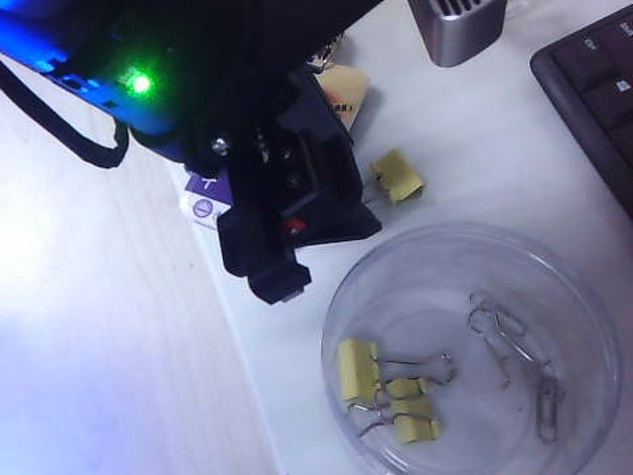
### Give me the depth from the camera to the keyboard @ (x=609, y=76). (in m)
around 0.290 m

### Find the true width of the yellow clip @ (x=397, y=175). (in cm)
around 1.7 cm

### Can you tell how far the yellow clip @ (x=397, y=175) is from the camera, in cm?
around 30.0 cm

